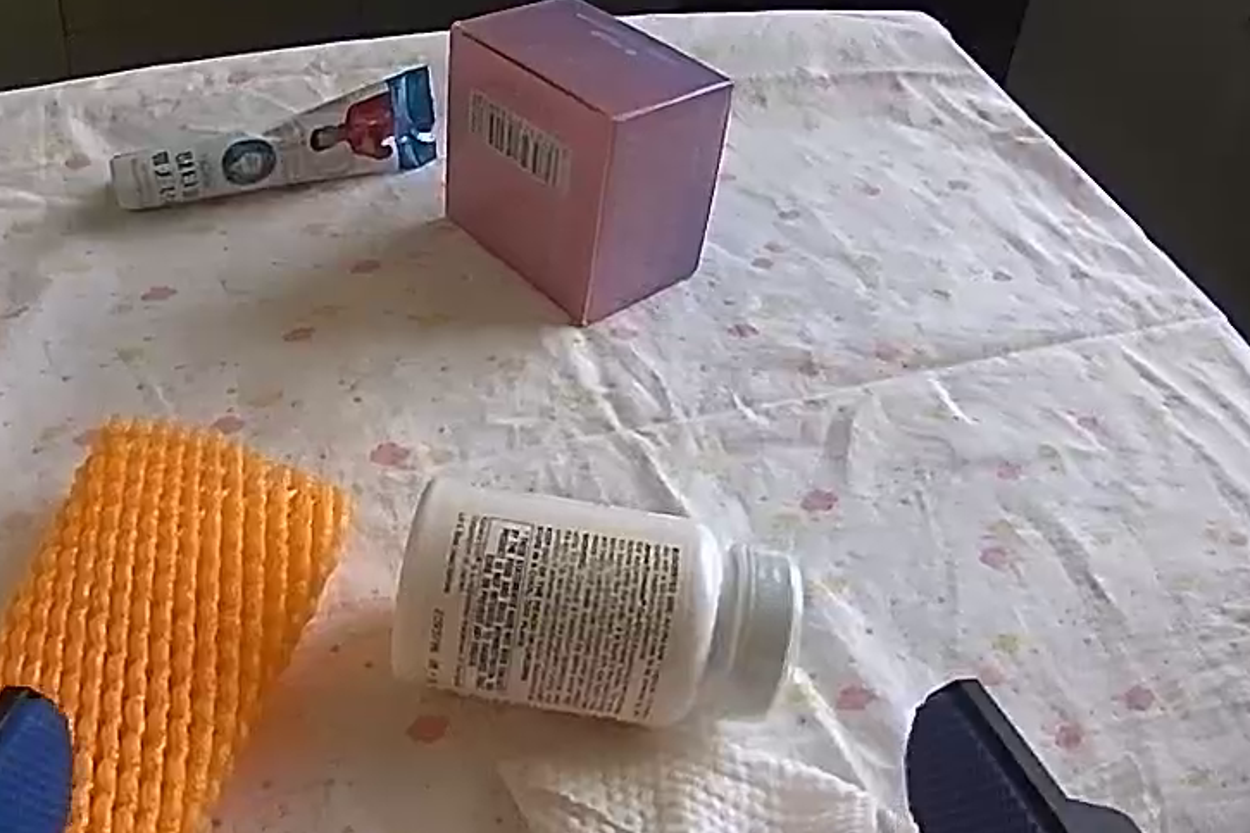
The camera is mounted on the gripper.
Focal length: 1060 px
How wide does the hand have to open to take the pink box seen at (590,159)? It measures about 9.3 cm.
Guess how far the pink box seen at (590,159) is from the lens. I'd say 30.3 cm.
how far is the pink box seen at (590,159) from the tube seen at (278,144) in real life approx 12.7 cm
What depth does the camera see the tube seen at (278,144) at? Roughly 37.1 cm from the viewpoint.
